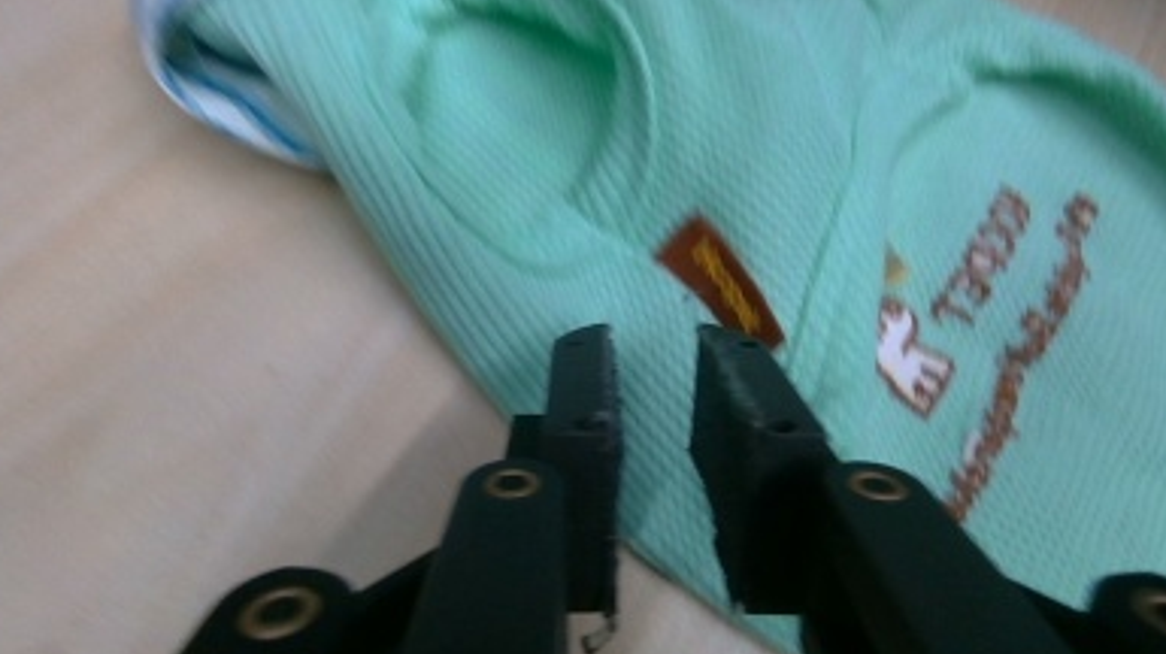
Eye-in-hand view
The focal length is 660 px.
Give the true size of the orange label along its longest axis. Use a full sentence.
=> Lengthwise, the orange label comes in at around 2.7cm.
What depth does the camera see the green cloth at? Use a full sentence.
=> The camera is separated from the green cloth by 14.3cm.
Tell me the distance from the camera to the orange label. Use a full sentence.
=> The orange label has a depth from the camera of 11.8cm.
